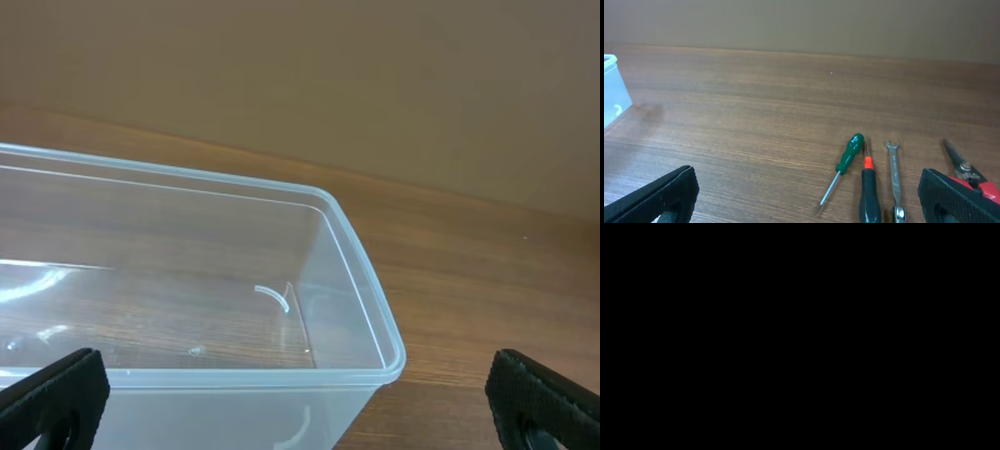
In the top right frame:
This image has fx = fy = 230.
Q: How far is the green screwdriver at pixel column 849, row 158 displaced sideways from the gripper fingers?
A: 0.05 m to the right
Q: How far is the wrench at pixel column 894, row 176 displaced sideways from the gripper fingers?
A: 0.11 m to the right
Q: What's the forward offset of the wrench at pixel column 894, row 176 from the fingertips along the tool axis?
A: 0.15 m
